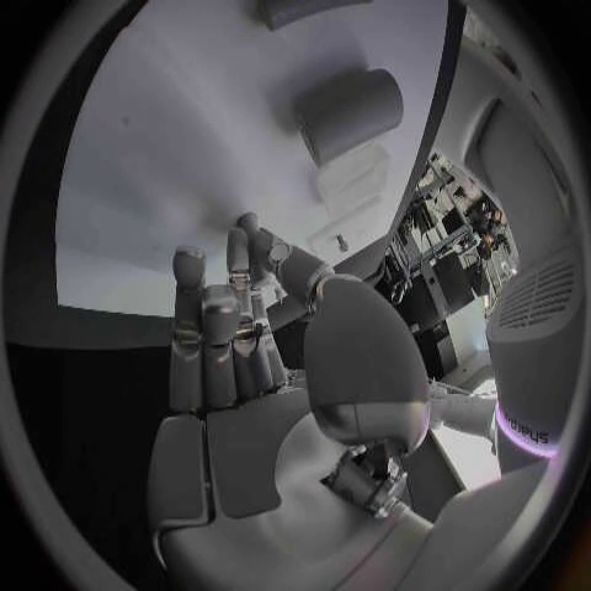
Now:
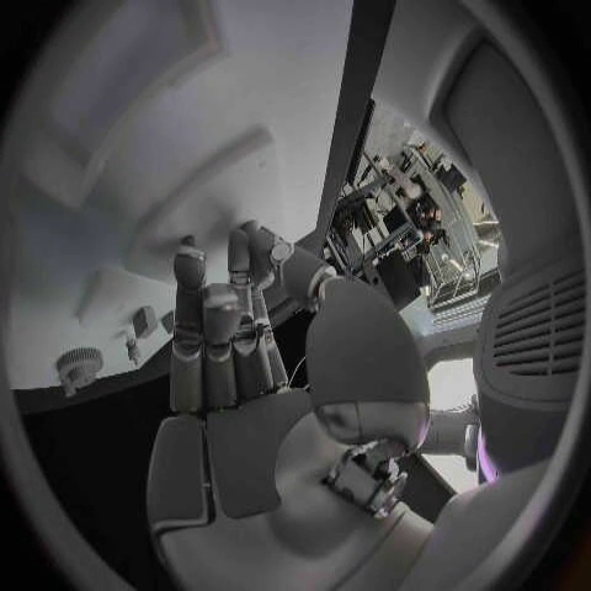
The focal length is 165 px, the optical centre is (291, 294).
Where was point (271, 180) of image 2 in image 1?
[376, 210]
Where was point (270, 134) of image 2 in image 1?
[381, 193]
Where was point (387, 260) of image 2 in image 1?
[444, 261]
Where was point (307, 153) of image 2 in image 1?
[392, 197]
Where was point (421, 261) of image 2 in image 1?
[481, 268]
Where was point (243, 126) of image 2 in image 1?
[373, 192]
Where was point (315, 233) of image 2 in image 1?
[387, 234]
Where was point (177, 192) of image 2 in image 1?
[346, 214]
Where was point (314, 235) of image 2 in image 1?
[386, 236]
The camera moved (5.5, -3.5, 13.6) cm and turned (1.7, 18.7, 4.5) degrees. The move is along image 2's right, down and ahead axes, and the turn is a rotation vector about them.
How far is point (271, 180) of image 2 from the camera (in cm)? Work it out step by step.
In image 1: (376, 210)
Lens distortion: too large to triangulate
Estimated depth ≈ 10.4 cm
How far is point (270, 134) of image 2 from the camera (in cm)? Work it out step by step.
In image 1: (381, 193)
Lens distortion: too large to triangulate
Estimated depth ≈ 7.5 cm
